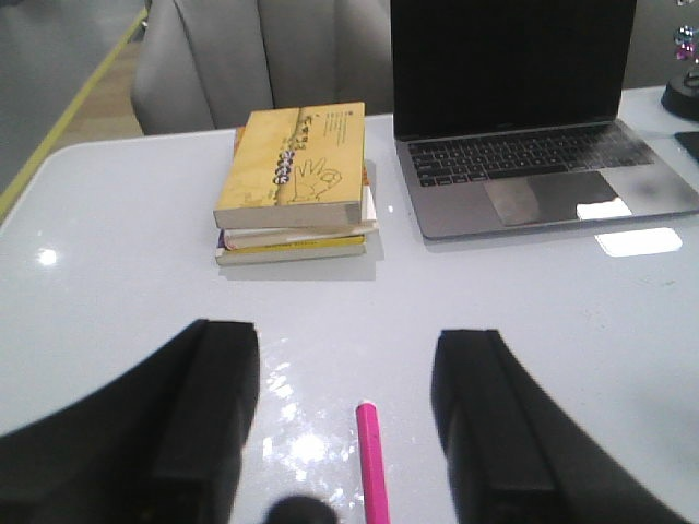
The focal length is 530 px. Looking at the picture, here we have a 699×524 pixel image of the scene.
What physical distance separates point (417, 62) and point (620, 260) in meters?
0.332

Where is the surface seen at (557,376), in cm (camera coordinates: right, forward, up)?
(16.5, 42.9, -11.0)

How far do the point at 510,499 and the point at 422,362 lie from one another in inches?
15.15

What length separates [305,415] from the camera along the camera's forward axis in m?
0.416

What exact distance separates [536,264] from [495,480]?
19.08 inches

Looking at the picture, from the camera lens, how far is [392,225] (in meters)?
0.589

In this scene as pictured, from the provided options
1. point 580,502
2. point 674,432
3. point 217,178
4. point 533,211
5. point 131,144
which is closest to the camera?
point 580,502

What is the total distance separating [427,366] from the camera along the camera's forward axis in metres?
0.444

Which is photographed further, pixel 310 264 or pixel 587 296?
pixel 310 264

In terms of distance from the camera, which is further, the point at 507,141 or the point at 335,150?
the point at 507,141

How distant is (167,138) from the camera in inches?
30.42

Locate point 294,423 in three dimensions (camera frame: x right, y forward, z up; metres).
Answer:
(-0.043, 0.411, -0.142)

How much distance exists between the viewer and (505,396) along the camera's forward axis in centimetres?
8.9

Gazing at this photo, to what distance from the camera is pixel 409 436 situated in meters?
0.398

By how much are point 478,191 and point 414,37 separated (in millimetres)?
206

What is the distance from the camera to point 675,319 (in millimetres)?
465

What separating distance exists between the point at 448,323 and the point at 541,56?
15.50 inches

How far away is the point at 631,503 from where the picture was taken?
0.211 feet

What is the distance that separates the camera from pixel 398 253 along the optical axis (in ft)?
1.811

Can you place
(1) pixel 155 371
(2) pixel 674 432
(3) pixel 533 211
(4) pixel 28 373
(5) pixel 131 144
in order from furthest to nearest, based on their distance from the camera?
(5) pixel 131 144, (3) pixel 533 211, (4) pixel 28 373, (2) pixel 674 432, (1) pixel 155 371

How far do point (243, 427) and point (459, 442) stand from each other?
3.8 cm

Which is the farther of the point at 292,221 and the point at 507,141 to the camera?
the point at 507,141

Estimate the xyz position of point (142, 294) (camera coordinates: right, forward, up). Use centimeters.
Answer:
(-20.5, 53.0, -5.6)
